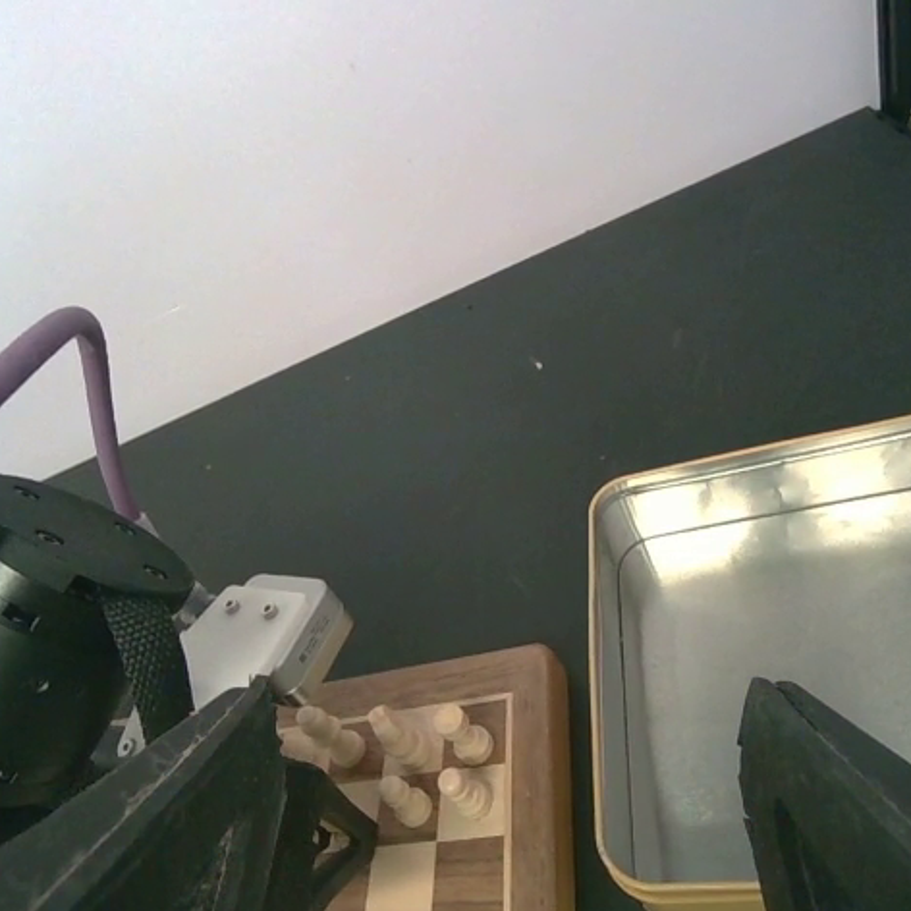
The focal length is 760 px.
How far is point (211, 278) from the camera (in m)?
0.66
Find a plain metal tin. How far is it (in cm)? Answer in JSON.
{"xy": [902, 568], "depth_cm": 34.1}
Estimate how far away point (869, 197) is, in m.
0.53
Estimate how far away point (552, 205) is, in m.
0.66
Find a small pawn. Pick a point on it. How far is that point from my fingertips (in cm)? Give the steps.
Where the fingertips would meet: at (510, 728), depth ≈ 9.6 cm
Small pawn: at (412, 805), depth ≈ 31.8 cm
Forward = object depth - fingertip depth = 31.8 - 9.6 = 22.2 cm
Right of the fingertips ≈ -3.5 cm
Down from the fingertips ≈ 11.0 cm
Straight-line distance = √(forward² + right² + down²) = √(22.2² + (-3.5)² + 11.0²) = 25.0 cm
